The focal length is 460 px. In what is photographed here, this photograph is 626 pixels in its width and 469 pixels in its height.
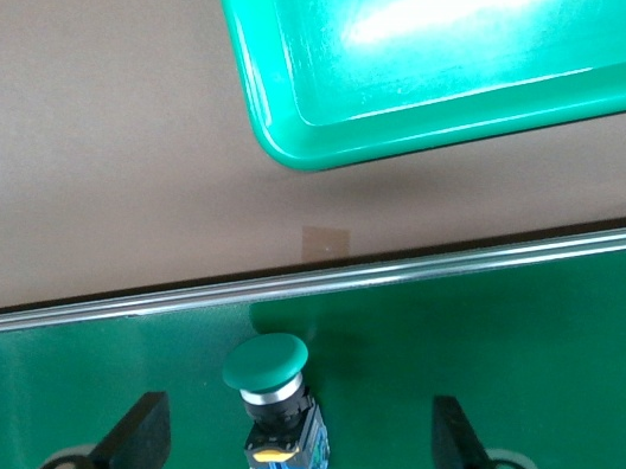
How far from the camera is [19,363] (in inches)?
10.47

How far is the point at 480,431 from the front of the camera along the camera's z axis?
214 millimetres

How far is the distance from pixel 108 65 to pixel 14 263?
0.536 ft

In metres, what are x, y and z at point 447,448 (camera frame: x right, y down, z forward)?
(0.037, 0.059, 0.123)

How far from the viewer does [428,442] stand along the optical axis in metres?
0.221

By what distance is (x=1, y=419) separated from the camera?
0.924ft

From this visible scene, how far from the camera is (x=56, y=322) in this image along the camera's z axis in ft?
0.832

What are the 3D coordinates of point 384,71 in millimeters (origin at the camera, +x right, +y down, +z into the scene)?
(39, -87, 245)

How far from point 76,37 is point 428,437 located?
0.300m

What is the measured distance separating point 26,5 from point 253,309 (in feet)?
0.757

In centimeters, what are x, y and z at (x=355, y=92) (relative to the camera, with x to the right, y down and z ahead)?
(2.3, -7.8, 25.1)

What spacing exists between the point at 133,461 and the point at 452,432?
86 millimetres

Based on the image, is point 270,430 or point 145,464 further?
point 270,430

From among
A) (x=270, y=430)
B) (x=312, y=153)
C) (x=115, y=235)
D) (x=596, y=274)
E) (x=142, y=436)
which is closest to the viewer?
(x=142, y=436)

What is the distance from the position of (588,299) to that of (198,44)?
23.9cm

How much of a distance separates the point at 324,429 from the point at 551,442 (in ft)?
0.357

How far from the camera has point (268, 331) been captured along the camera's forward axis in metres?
0.224

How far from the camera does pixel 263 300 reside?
220 millimetres

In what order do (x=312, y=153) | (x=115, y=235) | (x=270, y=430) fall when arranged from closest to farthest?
(x=270, y=430) → (x=312, y=153) → (x=115, y=235)

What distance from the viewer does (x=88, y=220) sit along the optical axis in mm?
314

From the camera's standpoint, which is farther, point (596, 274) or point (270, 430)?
point (270, 430)

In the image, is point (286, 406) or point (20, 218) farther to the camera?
point (20, 218)

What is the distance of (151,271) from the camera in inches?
12.34
